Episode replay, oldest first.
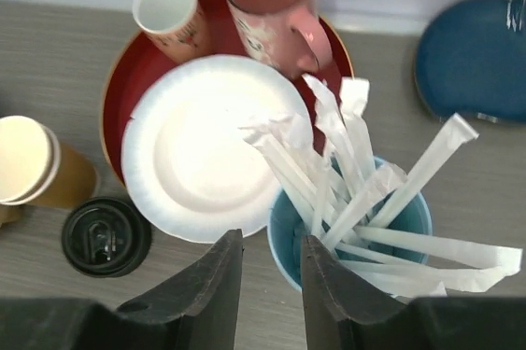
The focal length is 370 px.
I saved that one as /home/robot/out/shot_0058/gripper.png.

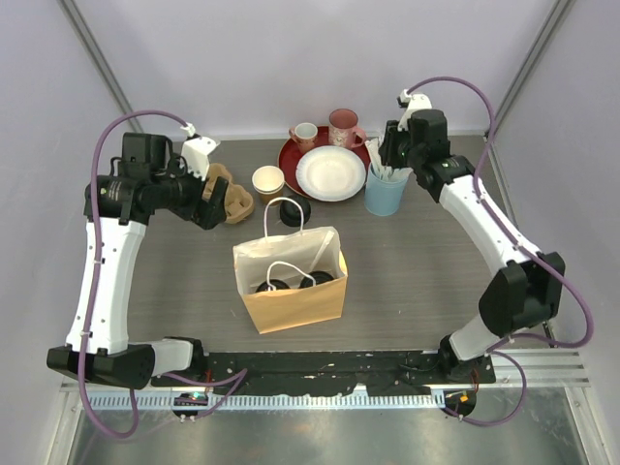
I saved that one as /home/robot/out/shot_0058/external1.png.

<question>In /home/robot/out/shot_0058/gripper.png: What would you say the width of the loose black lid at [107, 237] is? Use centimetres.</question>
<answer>around 9.1 cm</answer>
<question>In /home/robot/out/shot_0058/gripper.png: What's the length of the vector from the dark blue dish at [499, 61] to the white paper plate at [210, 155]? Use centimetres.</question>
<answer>around 33.3 cm</answer>
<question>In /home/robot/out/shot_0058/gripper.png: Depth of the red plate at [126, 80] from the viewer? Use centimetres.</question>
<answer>around 46.6 cm</answer>
